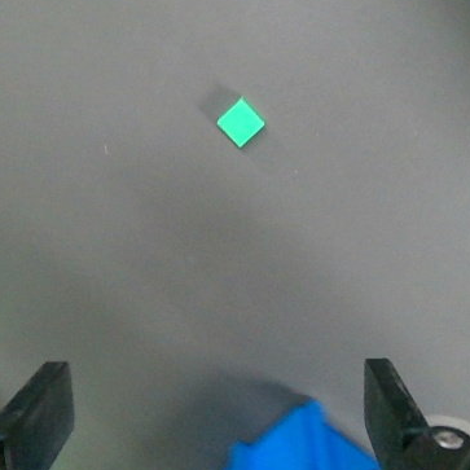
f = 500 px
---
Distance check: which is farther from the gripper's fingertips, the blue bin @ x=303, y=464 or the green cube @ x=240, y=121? blue bin
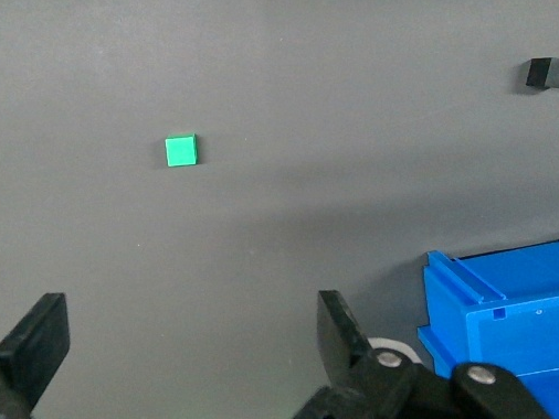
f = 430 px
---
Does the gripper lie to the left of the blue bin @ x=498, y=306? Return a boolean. True
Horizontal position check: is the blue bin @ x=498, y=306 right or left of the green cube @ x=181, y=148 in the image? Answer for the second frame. right
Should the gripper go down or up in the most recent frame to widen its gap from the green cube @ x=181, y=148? down
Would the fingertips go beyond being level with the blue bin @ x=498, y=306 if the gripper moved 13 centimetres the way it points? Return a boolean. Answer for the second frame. False
